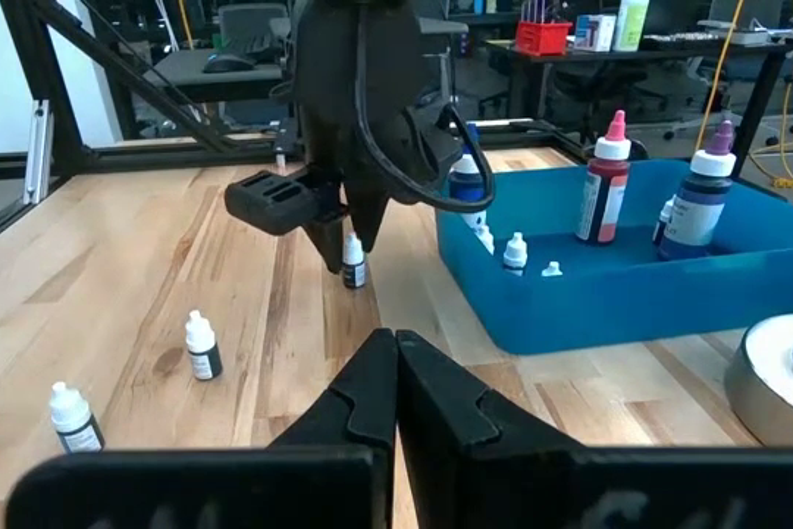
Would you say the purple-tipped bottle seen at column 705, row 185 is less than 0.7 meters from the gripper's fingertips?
Yep.
